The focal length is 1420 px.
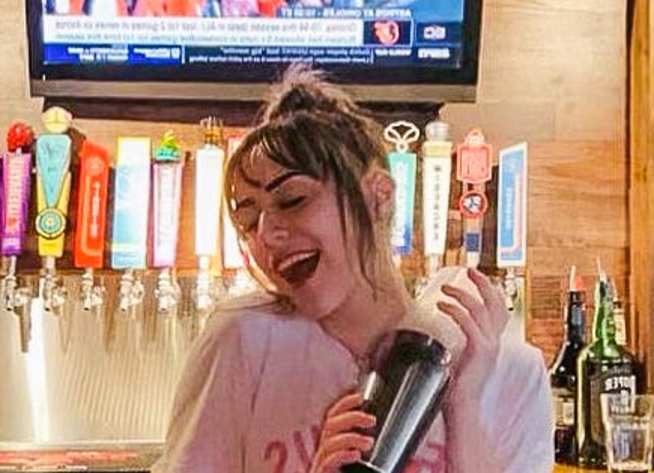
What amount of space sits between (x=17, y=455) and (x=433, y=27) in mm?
1077

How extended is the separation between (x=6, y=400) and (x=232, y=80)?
0.74 meters

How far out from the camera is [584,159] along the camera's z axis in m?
2.80

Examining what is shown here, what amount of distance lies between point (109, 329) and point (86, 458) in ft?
1.18

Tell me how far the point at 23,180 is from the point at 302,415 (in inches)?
57.6

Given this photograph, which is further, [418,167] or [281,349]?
[418,167]

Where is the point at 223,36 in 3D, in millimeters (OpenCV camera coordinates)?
(-194, -374, 2635)

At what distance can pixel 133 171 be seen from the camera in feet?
8.79

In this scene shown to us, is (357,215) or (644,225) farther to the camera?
(644,225)

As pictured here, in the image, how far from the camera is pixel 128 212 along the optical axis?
105 inches

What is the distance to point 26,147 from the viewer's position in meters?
2.70

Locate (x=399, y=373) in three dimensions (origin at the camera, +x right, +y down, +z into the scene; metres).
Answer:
(0.06, 0.12, 1.25)

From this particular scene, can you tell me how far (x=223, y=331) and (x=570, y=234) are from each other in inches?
59.3

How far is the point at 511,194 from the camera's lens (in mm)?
2689

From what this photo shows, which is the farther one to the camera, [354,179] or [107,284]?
[107,284]

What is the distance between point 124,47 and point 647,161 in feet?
3.30

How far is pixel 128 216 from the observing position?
2673 mm

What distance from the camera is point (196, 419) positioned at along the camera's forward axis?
1.37 m

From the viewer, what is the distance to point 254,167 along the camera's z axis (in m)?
1.41

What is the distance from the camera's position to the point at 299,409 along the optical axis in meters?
1.36

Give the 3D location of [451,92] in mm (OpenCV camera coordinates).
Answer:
(235, -272, 2660)
